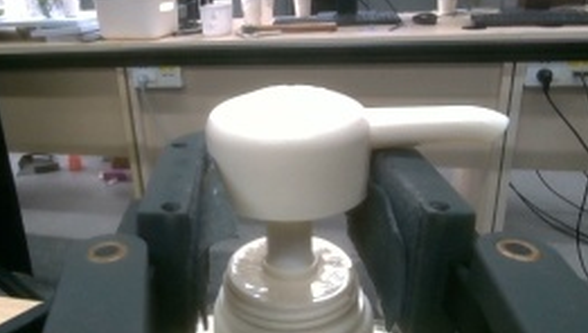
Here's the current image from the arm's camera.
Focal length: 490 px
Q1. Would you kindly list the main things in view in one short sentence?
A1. I can see a white pump dispenser, dark gripper jaws, a desk with items on it, a wall socket and some cables.

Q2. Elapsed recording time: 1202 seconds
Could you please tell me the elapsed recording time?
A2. 1202 seconds

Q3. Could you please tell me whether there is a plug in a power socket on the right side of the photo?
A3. Yes, a black plug is in a socket on the right.

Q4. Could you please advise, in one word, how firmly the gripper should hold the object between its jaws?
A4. Gently

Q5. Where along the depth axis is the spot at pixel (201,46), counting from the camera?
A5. 112 centimetres

